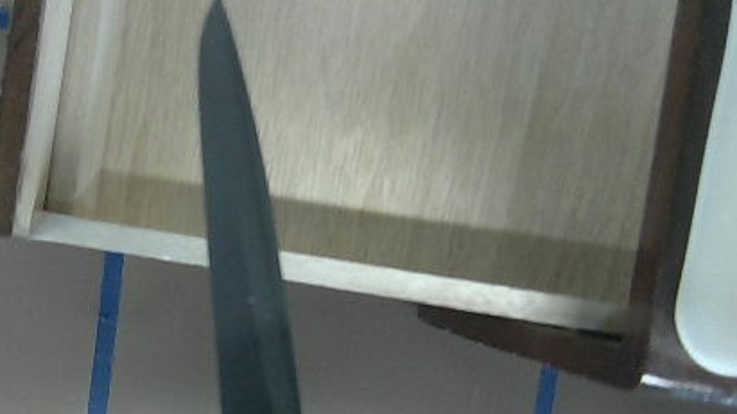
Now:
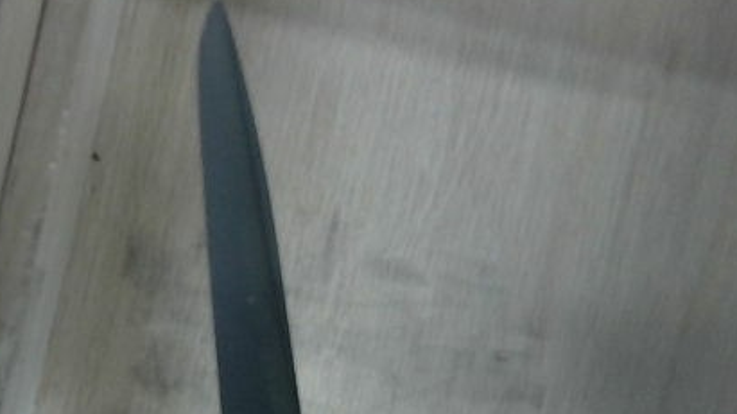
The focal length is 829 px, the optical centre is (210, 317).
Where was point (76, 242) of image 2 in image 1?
out of view
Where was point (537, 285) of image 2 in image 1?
out of view
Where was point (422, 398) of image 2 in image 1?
out of view
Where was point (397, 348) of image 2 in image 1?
out of view
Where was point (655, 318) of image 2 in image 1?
out of view
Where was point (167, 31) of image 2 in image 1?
out of view
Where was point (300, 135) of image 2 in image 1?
out of view
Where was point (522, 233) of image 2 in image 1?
out of view
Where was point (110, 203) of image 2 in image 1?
out of view
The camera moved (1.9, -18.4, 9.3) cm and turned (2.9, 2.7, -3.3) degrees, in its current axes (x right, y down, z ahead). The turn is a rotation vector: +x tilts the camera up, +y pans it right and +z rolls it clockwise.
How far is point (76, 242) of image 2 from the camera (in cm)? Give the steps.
Same point in image 1: out of view, so can't triangulate
Estimated depth ≈ 21.6 cm
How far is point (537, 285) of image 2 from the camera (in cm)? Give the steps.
Same point in image 1: out of view, so can't triangulate
Estimated depth ≈ 21.6 cm
